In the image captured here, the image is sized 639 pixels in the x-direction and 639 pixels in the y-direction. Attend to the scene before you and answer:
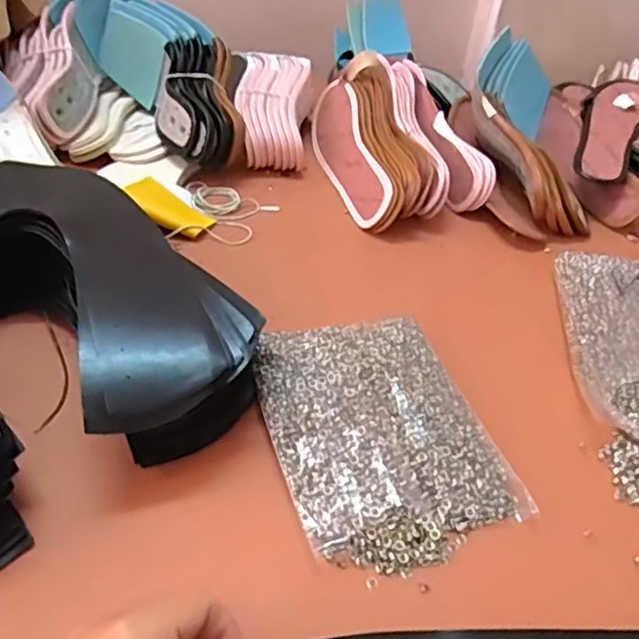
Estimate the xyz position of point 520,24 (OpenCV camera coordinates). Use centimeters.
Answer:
(28.4, -41.6, 86.5)

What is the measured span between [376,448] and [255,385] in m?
0.09

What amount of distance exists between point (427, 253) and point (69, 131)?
391 millimetres

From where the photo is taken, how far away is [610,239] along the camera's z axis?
62.5 centimetres

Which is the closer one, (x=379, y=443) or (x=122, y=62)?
(x=379, y=443)

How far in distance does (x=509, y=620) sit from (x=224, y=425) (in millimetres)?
197

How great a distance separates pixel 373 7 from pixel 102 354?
63.7 cm

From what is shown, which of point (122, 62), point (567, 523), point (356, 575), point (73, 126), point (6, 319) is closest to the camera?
point (356, 575)

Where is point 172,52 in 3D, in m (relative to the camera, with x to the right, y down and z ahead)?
(-0.164, -0.299, 0.685)

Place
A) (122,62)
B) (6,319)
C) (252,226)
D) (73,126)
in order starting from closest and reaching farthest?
1. (6,319)
2. (252,226)
3. (73,126)
4. (122,62)

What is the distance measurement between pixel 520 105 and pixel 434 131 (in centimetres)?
12.6

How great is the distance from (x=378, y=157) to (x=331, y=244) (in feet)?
0.35

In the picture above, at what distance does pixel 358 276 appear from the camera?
540 mm

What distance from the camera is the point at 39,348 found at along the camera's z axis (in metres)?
0.44

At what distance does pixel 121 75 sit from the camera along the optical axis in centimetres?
72.5

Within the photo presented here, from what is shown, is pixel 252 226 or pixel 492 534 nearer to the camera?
pixel 492 534

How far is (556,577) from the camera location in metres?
0.34

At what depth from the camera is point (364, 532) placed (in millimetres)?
342

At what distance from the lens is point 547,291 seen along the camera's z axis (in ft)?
1.80

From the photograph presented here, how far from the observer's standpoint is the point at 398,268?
1.832 ft

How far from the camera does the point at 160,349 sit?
0.35 m

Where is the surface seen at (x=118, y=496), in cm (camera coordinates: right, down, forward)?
(-11.7, 10.3, 35.6)

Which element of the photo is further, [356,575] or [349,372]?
[349,372]
